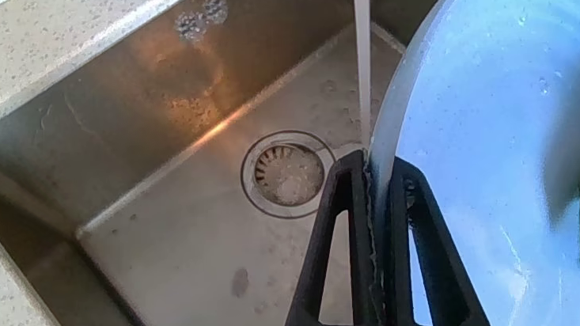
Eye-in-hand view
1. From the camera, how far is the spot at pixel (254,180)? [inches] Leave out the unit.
24.8
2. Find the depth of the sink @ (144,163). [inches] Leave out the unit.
23.9
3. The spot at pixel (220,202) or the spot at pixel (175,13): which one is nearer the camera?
spot at pixel (175,13)
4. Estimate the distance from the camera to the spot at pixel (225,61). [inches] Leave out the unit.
23.1
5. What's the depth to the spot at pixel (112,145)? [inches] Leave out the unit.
21.7
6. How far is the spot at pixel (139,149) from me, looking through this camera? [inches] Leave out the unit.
23.0
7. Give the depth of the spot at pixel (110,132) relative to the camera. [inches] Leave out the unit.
21.0
